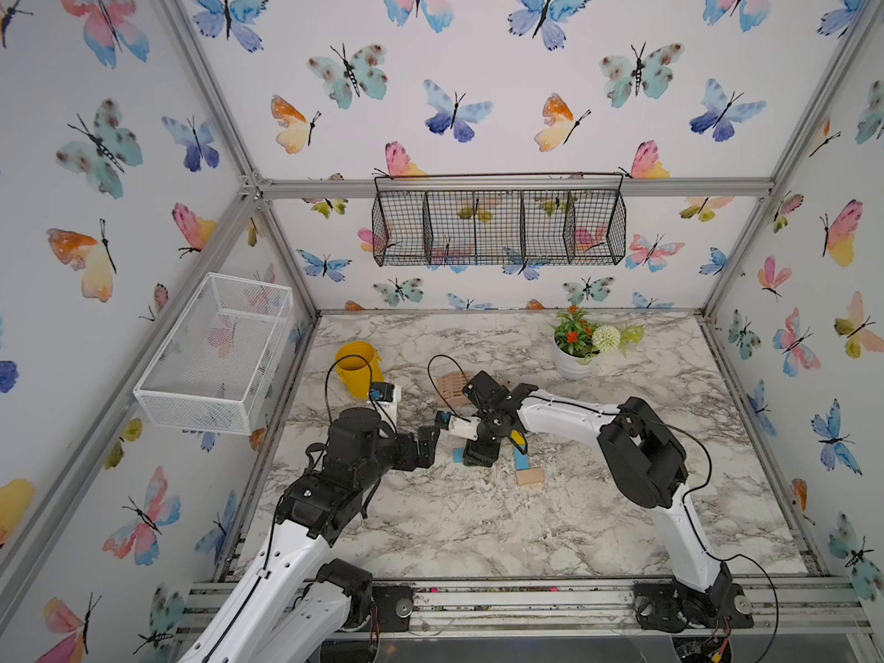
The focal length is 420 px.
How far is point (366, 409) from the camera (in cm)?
60.4
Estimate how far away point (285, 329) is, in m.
0.77
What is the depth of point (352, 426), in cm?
55.6
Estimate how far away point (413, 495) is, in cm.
89.1
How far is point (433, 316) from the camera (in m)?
1.25
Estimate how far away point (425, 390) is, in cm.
106.0
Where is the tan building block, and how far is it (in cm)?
(529, 475), 90.8 cm
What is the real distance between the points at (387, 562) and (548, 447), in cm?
41.4
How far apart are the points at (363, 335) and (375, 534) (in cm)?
55.3
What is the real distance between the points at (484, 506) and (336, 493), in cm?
41.9
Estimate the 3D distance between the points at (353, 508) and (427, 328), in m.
0.71
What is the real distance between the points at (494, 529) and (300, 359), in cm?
72.9
